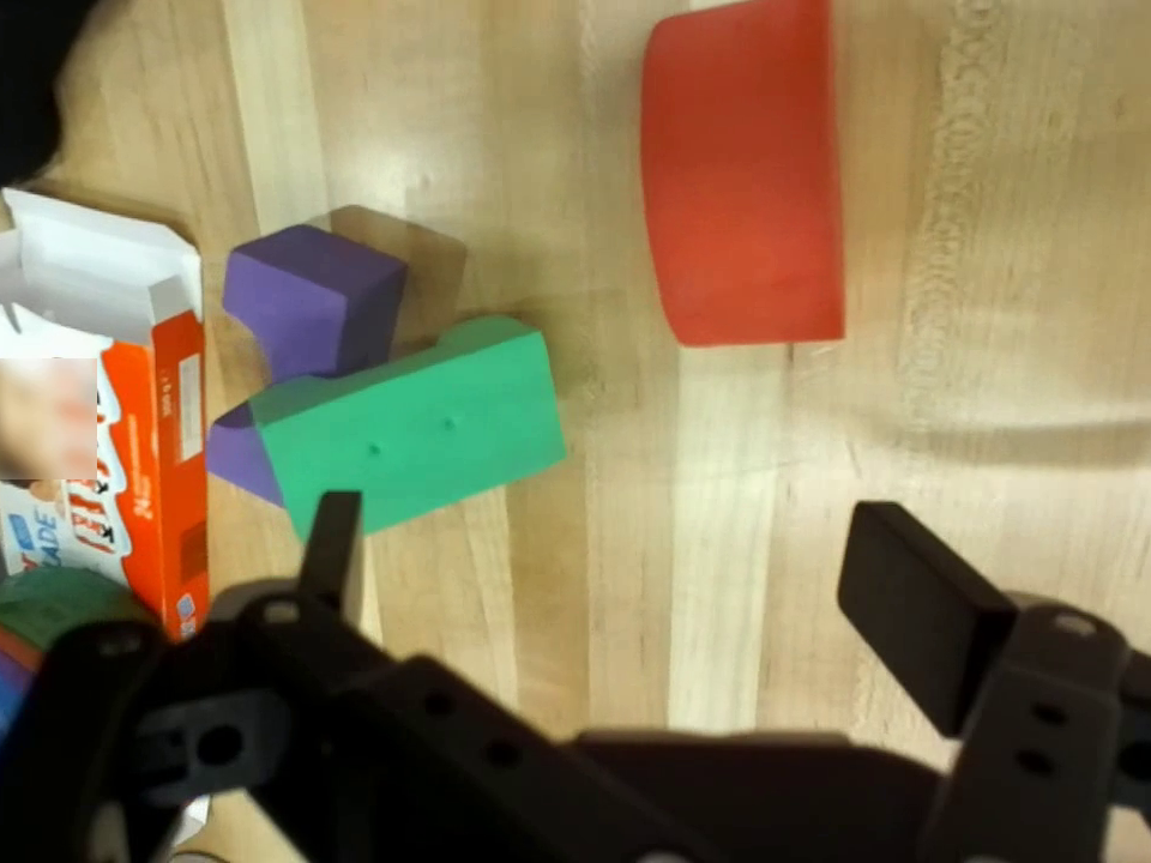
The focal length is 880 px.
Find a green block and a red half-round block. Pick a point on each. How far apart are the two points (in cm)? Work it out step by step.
Green block: at (420, 433), depth ≈ 21.7 cm
Red half-round block: at (740, 180), depth ≈ 17.8 cm
Difference across the image ≈ 8.3 cm
Depth difference = 21.7 - 17.8 = 3.9 cm
Distance = sqrt(difference across the image^2 + depth difference^2) = sqrt(8.3^2 + 3.9^2) = 9.2 cm
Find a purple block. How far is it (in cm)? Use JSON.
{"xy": [312, 299], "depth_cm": 23.3}
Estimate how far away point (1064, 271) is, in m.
0.195
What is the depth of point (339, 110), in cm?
25.4
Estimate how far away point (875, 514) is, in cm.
14.9
